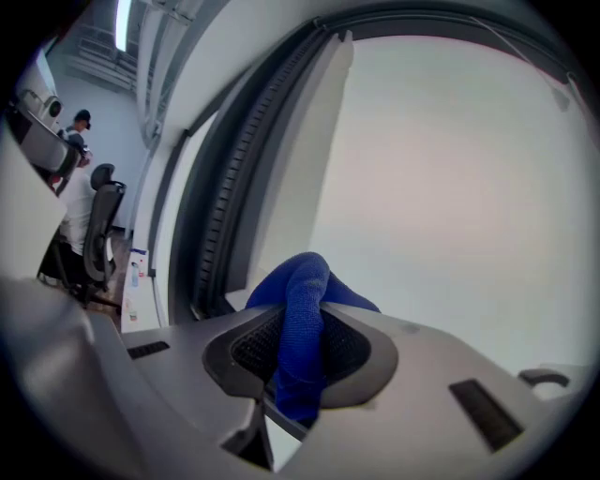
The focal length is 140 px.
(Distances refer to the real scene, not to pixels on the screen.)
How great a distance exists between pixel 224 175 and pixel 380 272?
22.3cm

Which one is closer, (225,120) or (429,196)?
(429,196)

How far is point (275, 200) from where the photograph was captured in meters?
0.224

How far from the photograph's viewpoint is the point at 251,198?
19.0 centimetres

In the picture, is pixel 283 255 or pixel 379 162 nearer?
pixel 379 162

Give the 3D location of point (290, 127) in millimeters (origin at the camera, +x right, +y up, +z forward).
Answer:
(-22, 187, 206)

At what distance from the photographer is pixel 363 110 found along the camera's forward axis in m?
0.163

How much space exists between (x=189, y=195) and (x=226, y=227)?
0.230 ft

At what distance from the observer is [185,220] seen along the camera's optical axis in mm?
163

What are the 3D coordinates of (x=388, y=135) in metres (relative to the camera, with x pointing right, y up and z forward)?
(0.110, 0.130, 0.142)

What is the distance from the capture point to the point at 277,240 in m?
0.212

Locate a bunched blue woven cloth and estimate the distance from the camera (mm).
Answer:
[303, 309], 87 mm

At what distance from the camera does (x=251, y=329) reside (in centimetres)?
6.3

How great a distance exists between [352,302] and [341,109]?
0.277 metres

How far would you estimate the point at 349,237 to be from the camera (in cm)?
15.7

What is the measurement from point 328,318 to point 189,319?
244 mm

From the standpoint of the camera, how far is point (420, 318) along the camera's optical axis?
0.104m

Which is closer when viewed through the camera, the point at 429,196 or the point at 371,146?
the point at 429,196
